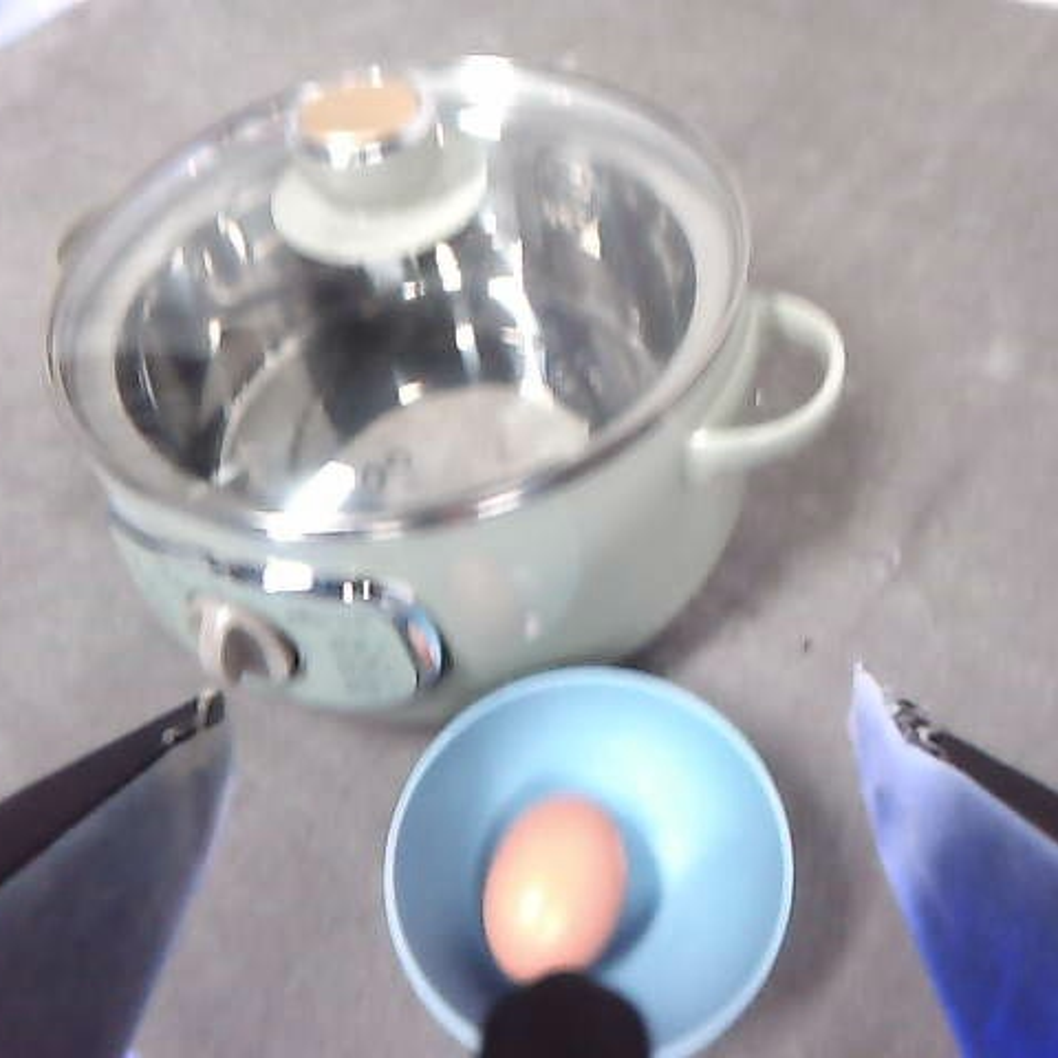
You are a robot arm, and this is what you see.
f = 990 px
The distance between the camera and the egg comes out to 31 cm.
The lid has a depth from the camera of 45 cm.
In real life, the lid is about 24 cm long.
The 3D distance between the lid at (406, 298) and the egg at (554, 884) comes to 27 cm.
